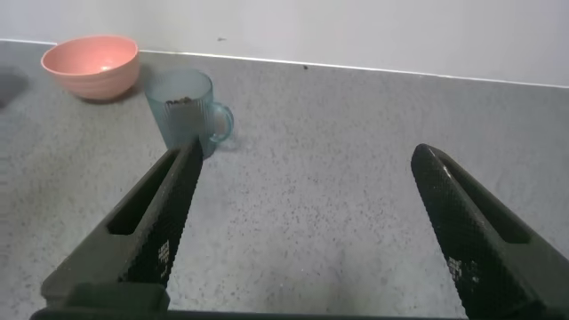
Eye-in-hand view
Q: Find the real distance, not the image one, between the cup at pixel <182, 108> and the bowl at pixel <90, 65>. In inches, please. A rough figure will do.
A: 13in.
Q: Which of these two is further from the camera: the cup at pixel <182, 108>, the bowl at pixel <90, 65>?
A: The bowl.
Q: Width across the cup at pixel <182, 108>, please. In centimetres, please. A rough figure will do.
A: 8cm.
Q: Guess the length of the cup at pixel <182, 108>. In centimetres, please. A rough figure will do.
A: 13cm.
